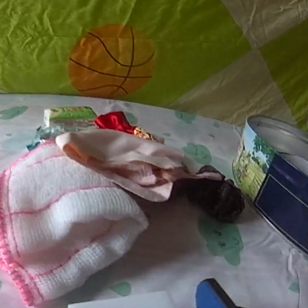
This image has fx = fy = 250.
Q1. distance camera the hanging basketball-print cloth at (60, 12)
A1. approximately 35 cm

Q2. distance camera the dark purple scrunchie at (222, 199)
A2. approximately 23 cm

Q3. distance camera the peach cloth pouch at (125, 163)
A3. approximately 19 cm

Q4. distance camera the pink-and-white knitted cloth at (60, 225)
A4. approximately 14 cm

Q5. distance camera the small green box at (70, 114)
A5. approximately 32 cm

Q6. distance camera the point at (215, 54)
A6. approximately 43 cm

